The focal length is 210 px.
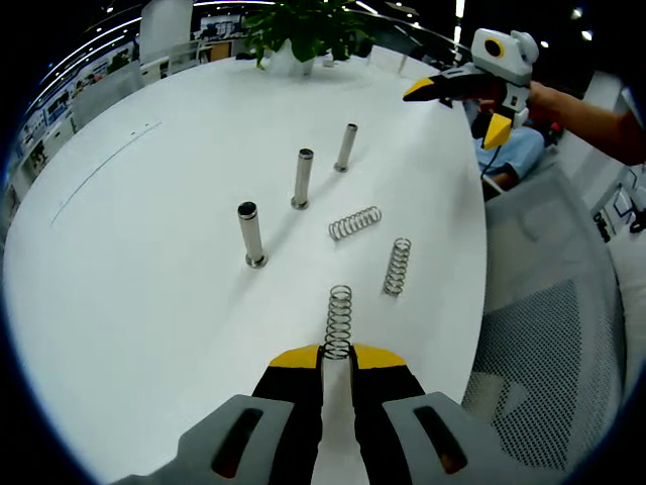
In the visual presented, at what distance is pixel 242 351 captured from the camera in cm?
12.3

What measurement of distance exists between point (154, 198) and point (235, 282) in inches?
5.79

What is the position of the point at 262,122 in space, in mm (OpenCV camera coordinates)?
(-107, -191, 283)

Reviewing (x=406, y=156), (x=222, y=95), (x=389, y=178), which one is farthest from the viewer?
(x=222, y=95)

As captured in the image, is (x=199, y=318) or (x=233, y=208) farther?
(x=233, y=208)

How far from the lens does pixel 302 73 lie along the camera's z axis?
49.2 cm

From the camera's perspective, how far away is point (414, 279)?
7.15 inches

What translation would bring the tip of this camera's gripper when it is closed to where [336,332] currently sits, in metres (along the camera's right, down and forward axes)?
(0.000, 0.004, 0.027)

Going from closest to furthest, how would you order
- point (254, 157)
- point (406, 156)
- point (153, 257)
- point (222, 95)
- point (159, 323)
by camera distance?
1. point (159, 323)
2. point (153, 257)
3. point (254, 157)
4. point (406, 156)
5. point (222, 95)

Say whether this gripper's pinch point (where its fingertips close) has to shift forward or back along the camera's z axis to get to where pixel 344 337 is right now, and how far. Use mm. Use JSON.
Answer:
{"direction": "forward", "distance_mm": 26}

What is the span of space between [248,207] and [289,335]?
0.291ft

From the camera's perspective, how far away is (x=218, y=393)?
0.335ft

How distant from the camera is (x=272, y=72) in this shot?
18.75 inches

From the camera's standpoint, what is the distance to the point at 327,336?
0.459 ft

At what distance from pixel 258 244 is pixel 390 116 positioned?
42.0cm

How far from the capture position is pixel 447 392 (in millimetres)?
127

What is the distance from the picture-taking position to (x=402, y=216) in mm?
221

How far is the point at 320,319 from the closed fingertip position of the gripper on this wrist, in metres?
0.03

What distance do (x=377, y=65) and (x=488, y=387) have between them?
63.47 inches

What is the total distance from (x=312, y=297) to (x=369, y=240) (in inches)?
3.00

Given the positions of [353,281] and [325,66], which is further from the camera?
[325,66]

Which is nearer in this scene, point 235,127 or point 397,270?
point 397,270

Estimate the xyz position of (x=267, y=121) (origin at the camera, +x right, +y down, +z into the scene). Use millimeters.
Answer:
(-100, -194, 285)

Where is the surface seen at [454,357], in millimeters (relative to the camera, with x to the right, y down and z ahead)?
(108, 98, 146)

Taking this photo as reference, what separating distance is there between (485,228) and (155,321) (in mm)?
391

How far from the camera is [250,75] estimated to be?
454mm

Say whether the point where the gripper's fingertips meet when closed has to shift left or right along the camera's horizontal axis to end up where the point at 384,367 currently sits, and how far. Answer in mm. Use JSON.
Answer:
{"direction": "right", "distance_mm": 19}
